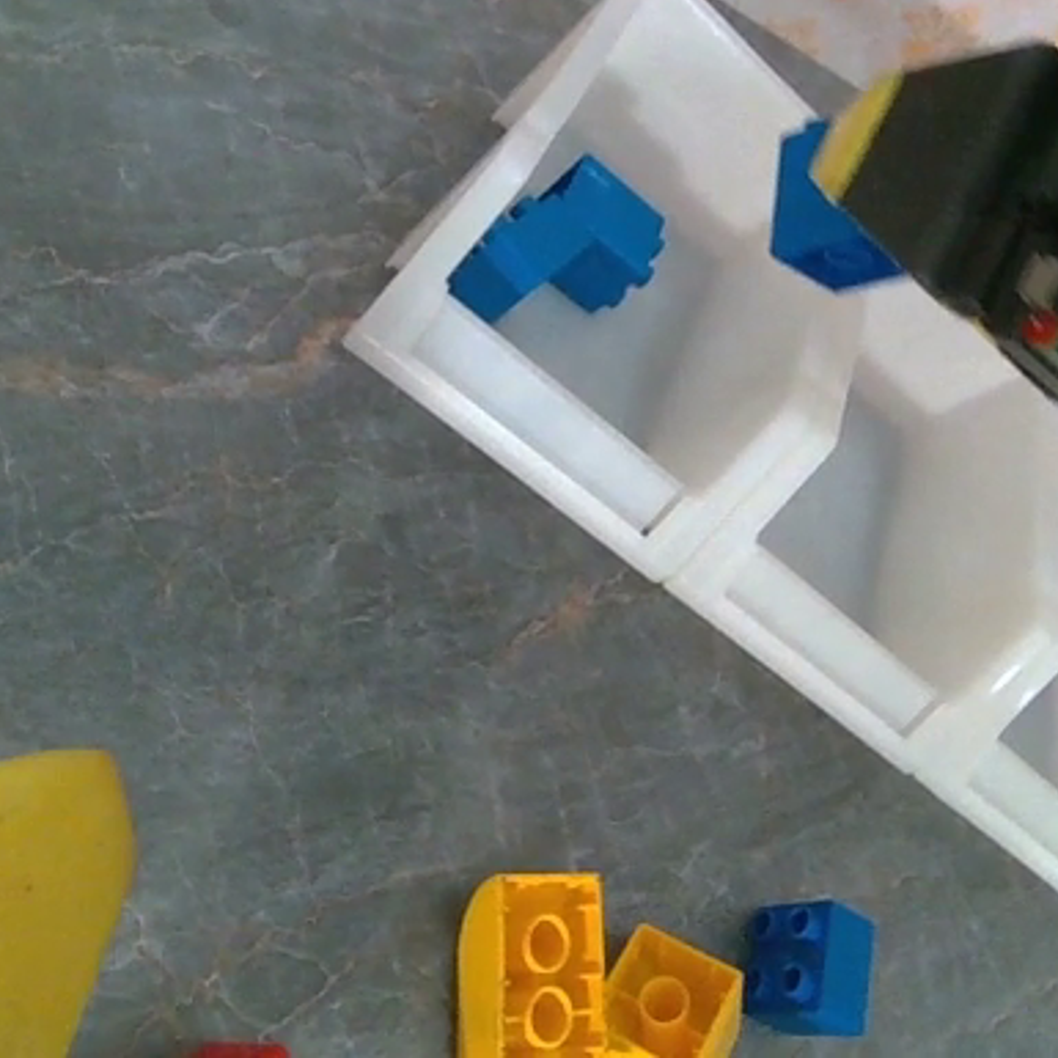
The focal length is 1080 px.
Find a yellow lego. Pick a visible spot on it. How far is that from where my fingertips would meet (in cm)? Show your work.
Where the fingertips would meet: pixel (648, 801), depth ~ 9.4 cm
Yellow lego: pixel (529, 935), depth ~ 26.4 cm
Forward = object depth - fingertip depth = 26.4 - 9.4 = 17.0 cm
Right of the fingertips ~ -2.7 cm
Down from the fingertips ~ 9.7 cm
Straight-line distance = sqrt(forward**2 + right**2 + down**2) = sqrt(17.0**2 + (-2.7)**2 + 9.7**2) = 19.8 cm
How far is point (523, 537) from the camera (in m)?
0.339
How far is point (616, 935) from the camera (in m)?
0.304
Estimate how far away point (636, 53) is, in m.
0.403
